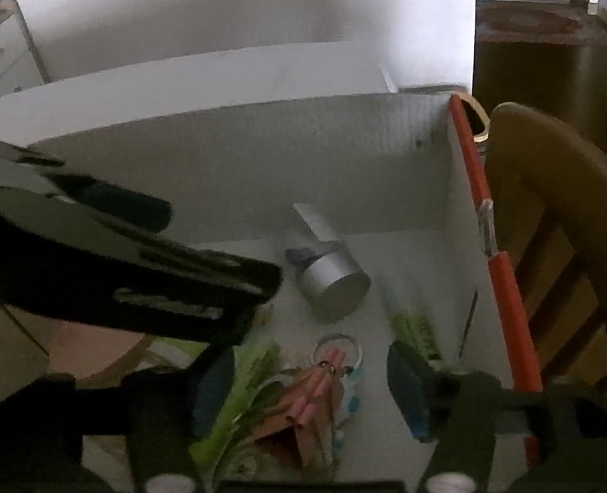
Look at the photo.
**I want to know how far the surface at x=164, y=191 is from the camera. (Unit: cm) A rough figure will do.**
30 cm.

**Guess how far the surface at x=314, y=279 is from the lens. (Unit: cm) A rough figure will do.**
26 cm.

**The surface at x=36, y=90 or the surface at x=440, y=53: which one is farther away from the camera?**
The surface at x=440, y=53.

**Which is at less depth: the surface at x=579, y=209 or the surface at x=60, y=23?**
The surface at x=579, y=209.

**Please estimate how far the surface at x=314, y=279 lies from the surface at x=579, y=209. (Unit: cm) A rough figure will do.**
20 cm.

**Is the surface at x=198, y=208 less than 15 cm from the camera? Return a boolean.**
False

